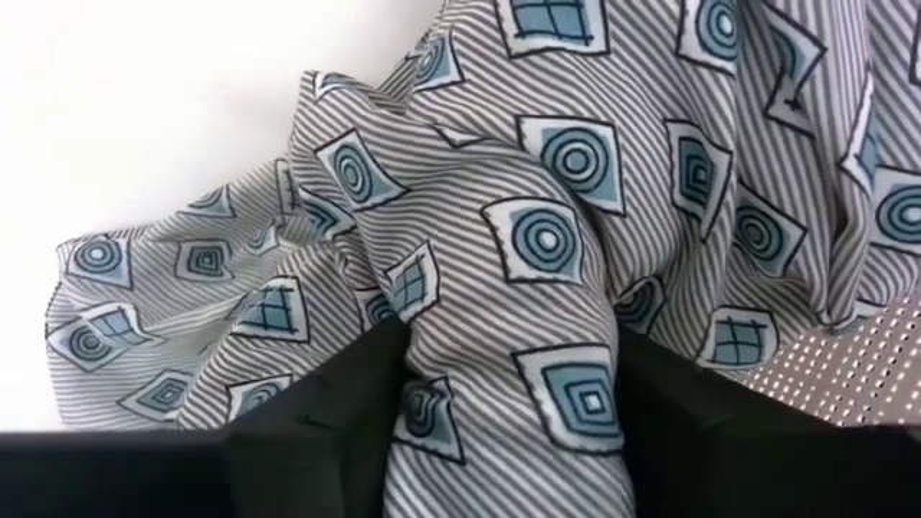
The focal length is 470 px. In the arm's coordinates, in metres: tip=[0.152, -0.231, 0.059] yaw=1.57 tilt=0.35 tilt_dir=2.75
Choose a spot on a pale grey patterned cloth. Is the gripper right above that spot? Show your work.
Pale grey patterned cloth: at (547, 215)
Spot straight below the gripper: (504, 339)
Gap right in the picture ≈ 0.000 m
Gap up in the picture ≈ 0.027 m
Picture right, in the arm's axes = (cos(yaw), sin(yaw)) = (cos(1.57), sin(1.57)) = (0.001, 1.000)
Picture up, in the arm's axes = (-sin(yaw), cos(yaw)) = (-1.000, 0.001)
Move = gap right × picture right + gap up × picture up = 0.000 × (0.001, 1.000) + 0.027 × (-1.000, 0.001) = (-0.027, 0.000) m
Target = tip + move = (0.152, -0.231) + (-0.027, 0.000) = (0.125, -0.231) m
Distance to move = √((-0.027)² + 0.000²) = 0.027 m
Lined up (within 0.02 m)? 0.027 ≥ 0.02, so no
